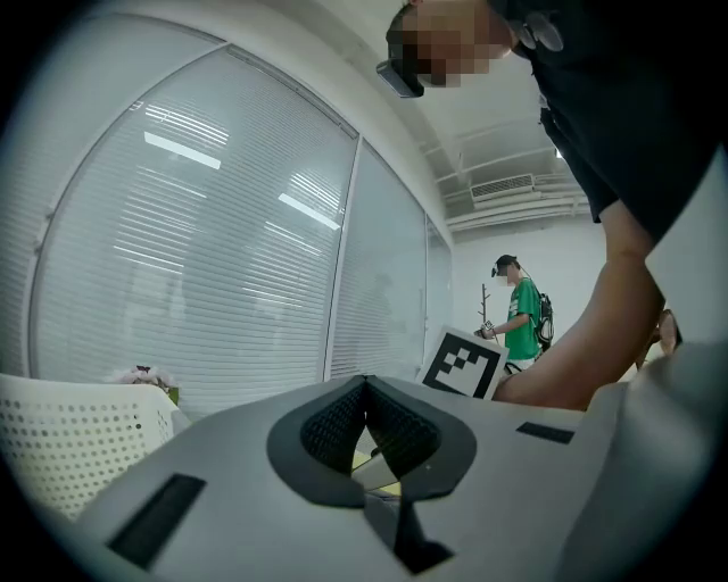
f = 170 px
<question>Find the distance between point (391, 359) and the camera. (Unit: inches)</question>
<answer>42.1 inches</answer>
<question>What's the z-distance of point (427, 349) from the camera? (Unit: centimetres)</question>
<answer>149.4 centimetres</answer>
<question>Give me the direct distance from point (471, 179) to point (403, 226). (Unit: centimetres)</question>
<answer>187.7 centimetres</answer>
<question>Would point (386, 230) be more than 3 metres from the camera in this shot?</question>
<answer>no</answer>
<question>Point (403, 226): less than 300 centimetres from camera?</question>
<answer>yes</answer>
